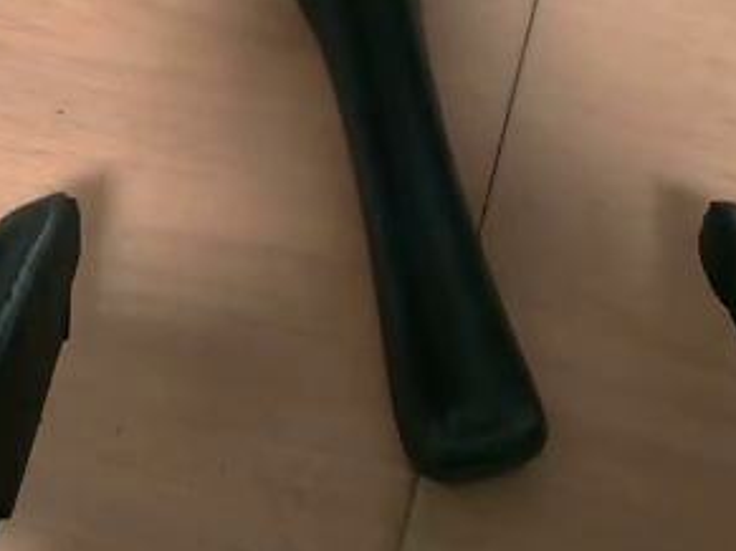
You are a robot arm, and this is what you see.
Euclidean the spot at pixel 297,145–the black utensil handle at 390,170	2.5 centimeters
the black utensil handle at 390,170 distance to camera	15.0 centimeters
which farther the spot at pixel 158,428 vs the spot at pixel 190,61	the spot at pixel 190,61
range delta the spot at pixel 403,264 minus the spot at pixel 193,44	-2.7 centimeters
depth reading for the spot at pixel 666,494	14.5 centimeters
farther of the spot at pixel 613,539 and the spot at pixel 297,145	the spot at pixel 297,145
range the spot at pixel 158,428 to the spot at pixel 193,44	8.1 centimeters
